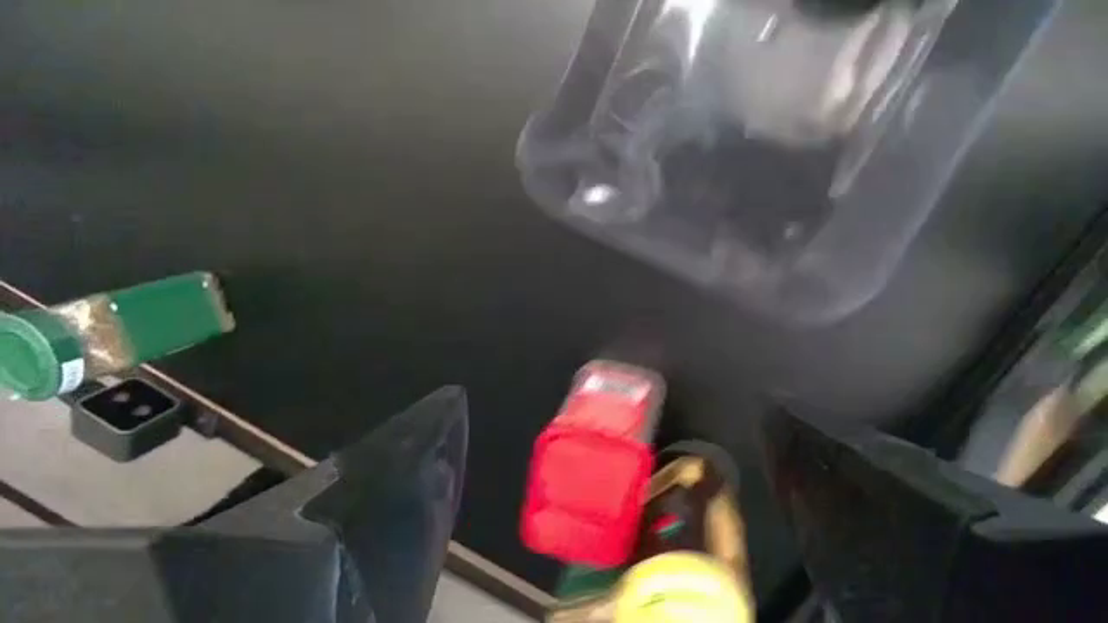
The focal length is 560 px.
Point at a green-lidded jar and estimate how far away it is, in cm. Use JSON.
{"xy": [71, 343], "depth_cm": 28.7}
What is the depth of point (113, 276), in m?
0.40
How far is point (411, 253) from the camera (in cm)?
33.1
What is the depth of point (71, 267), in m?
0.40
